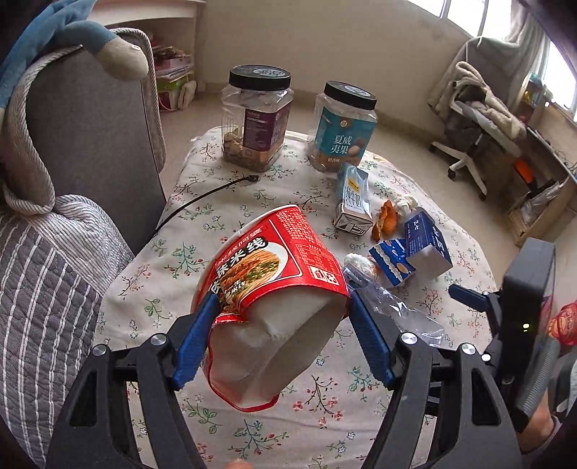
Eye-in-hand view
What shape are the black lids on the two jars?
Round
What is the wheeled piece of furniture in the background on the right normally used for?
Sitting on
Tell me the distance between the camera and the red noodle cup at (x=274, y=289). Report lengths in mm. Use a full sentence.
The picture puts the red noodle cup at (x=274, y=289) at a depth of 94 mm.
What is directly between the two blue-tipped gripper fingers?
The red noodle cup
